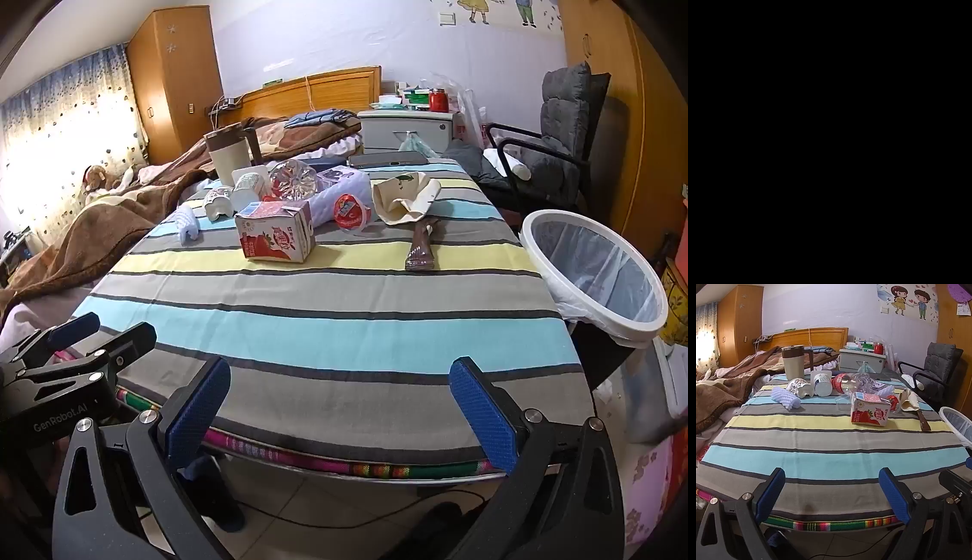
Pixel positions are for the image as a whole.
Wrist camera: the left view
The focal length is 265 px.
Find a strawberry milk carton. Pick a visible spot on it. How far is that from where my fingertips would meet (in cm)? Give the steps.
Where the fingertips would meet: pixel (339, 359), depth ≈ 12.9 cm
Strawberry milk carton: pixel (275, 235), depth ≈ 24.2 cm
Ahead = object depth - fingertip depth = 24.2 - 12.9 = 11.3 cm
Right of the fingertips ≈ -5.9 cm
Down from the fingertips ≈ -8.5 cm
Total distance = sqrt(ahead^2 + right^2 + down^2) = sqrt(11.3^2 + (-5.9)^2 + (-8.5)^2) = 15.3 cm
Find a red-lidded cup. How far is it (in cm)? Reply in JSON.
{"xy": [351, 212], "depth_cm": 28.0}
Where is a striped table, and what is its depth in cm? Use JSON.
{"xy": [344, 310], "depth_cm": 19.7}
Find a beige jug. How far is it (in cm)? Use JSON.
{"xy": [230, 151], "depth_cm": 45.7}
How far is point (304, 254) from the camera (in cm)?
24.8
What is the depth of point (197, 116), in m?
1.576
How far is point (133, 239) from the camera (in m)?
0.516
